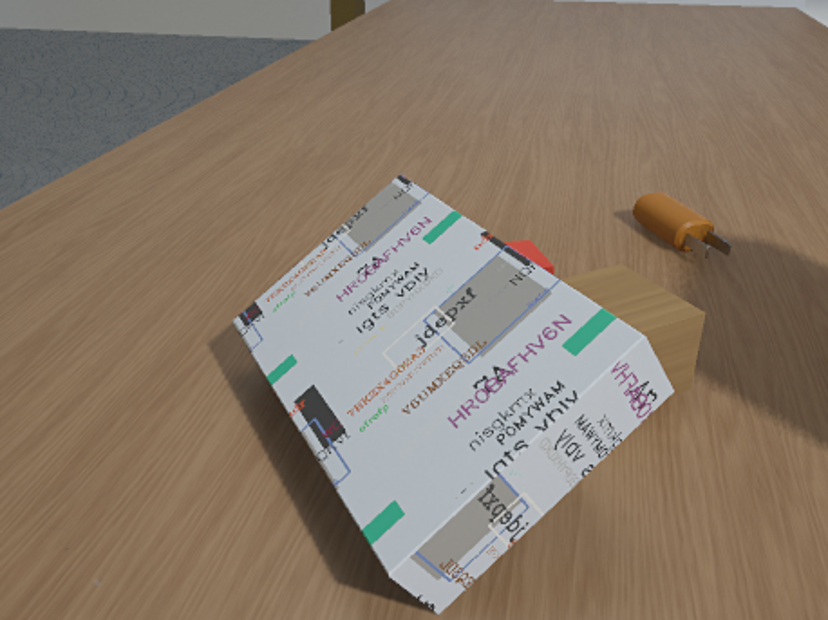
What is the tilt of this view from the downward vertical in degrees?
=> 61
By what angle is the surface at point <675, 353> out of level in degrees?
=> 90
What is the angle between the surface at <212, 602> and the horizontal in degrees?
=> 0
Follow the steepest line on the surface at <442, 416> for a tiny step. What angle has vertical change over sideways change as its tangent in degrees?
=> 33
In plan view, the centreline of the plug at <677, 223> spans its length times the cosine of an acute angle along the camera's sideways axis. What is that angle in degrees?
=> 74
